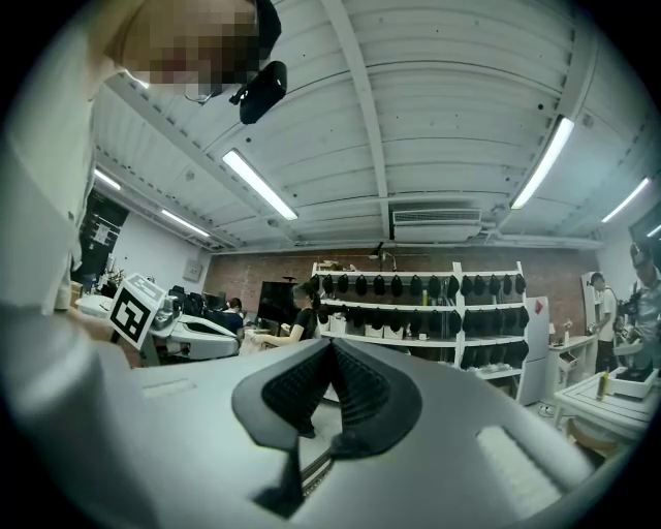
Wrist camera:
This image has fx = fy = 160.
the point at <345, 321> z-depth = 1.97 m.
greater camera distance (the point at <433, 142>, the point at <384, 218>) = The point at <384, 218>.
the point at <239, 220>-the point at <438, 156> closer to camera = The point at <438, 156>.
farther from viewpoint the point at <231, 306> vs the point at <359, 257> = The point at <359, 257>.
